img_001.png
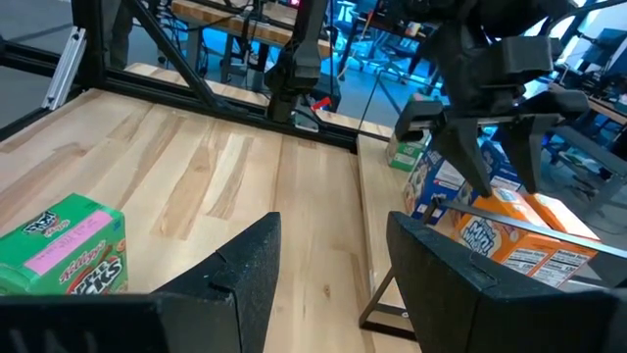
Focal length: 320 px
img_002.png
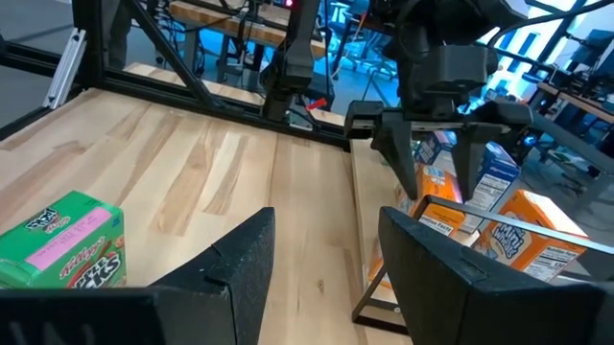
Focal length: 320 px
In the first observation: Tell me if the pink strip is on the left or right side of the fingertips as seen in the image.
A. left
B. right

A. left

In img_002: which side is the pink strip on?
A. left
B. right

A. left

